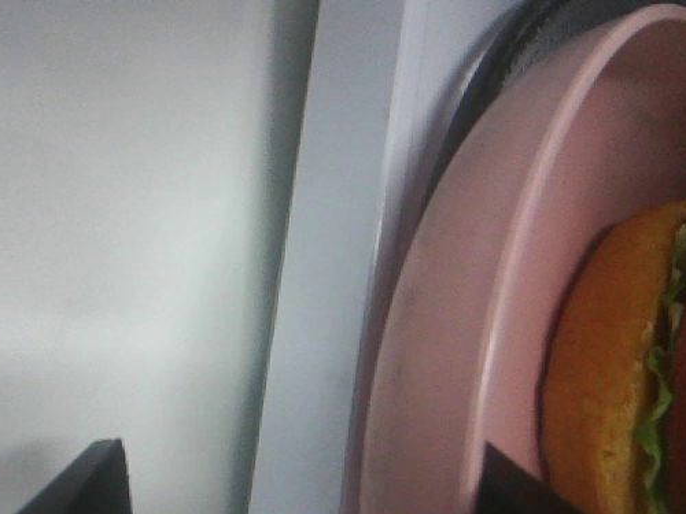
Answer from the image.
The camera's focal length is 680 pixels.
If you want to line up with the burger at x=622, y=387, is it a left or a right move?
right
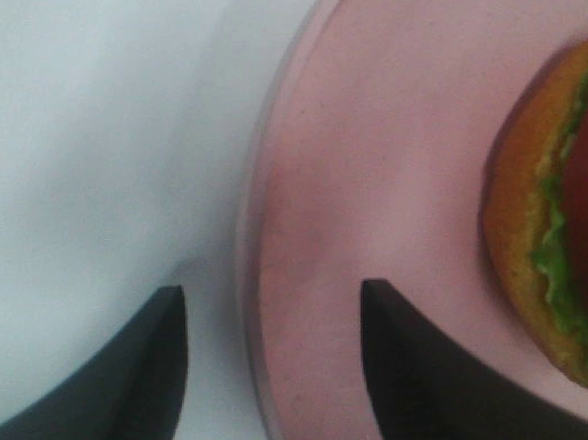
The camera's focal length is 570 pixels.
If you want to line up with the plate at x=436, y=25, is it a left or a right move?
right
